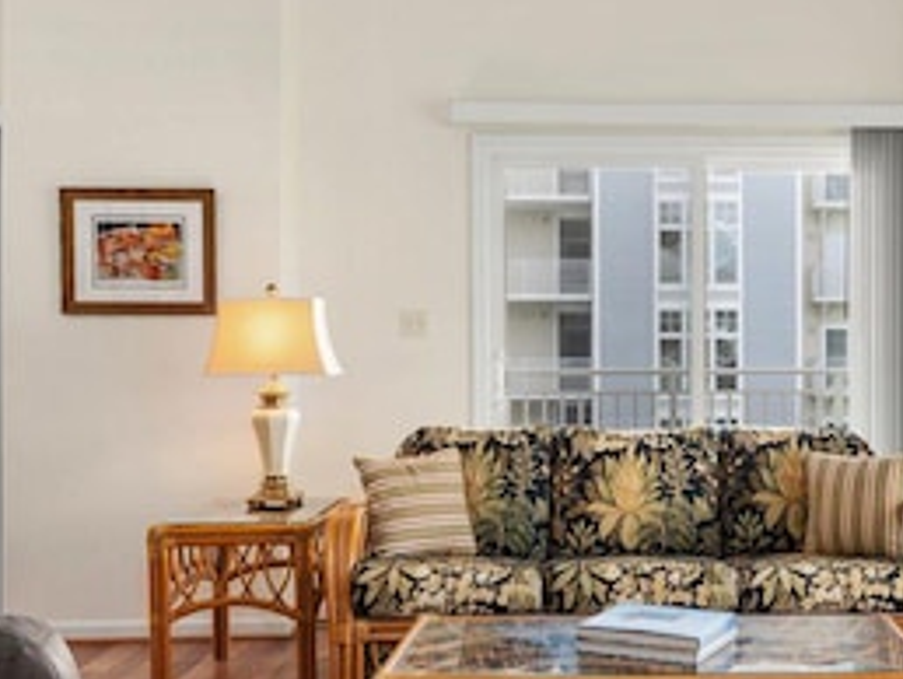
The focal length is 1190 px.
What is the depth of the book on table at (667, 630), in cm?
262.4
